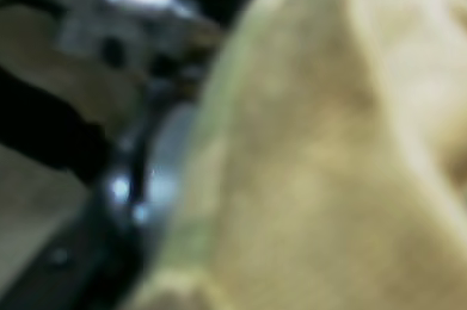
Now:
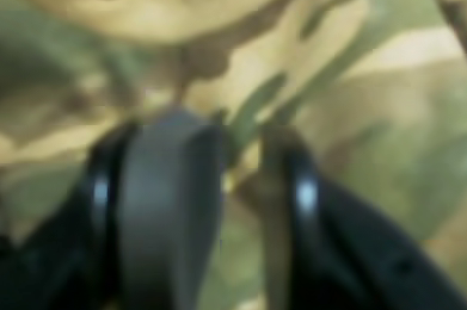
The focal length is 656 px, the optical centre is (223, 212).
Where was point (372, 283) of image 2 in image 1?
on the gripper
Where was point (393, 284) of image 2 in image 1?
on the gripper
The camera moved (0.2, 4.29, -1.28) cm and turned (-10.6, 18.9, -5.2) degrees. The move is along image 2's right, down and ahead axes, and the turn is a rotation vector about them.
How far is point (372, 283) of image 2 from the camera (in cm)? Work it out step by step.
In image 1: it moves with the camera, so can't triangulate
Estimated depth ≈ 7.7 cm
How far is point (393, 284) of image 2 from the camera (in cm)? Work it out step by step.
In image 1: it moves with the camera, so can't triangulate
Estimated depth ≈ 7.6 cm
